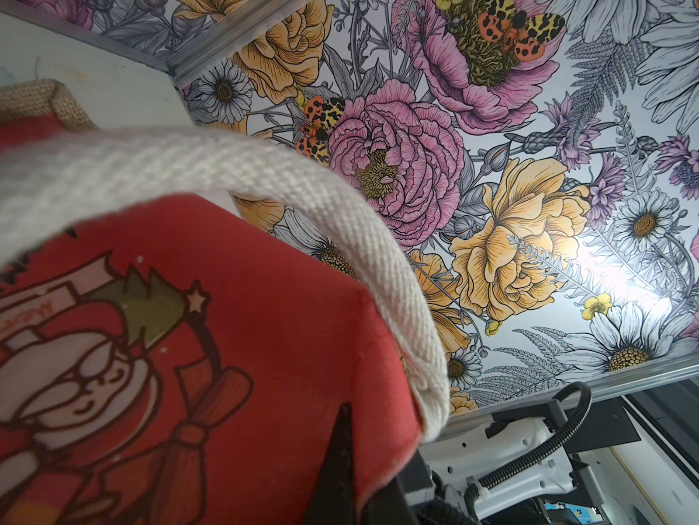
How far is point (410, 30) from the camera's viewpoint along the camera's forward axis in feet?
1.89

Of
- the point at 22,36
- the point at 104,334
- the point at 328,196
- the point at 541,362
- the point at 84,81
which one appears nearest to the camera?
the point at 328,196

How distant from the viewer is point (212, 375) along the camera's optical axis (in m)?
0.10

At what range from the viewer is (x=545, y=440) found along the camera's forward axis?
31.7cm

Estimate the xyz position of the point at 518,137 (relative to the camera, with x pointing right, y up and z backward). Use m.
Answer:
(0.361, 0.249, -0.608)

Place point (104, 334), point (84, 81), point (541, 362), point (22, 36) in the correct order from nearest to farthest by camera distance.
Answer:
point (104, 334), point (22, 36), point (84, 81), point (541, 362)

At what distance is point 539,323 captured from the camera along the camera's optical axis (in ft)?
2.37

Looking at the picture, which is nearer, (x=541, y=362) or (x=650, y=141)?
(x=650, y=141)

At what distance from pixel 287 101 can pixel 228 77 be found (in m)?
0.14

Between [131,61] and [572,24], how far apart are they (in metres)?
0.81

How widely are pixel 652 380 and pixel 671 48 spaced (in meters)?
0.69

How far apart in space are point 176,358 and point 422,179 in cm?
63.4

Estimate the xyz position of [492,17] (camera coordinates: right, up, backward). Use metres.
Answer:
(0.281, 0.447, -0.553)

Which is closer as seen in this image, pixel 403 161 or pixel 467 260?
pixel 403 161

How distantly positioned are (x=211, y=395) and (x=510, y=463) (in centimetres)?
33.8

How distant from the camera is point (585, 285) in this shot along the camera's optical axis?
2.228ft

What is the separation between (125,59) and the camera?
0.50 meters

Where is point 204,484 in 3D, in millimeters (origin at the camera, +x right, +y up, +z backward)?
(-41, -59, -87)

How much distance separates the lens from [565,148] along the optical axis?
602 mm

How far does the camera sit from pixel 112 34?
501 millimetres

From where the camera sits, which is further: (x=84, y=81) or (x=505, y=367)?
(x=505, y=367)

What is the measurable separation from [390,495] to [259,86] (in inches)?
29.19

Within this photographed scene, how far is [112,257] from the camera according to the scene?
11.4cm
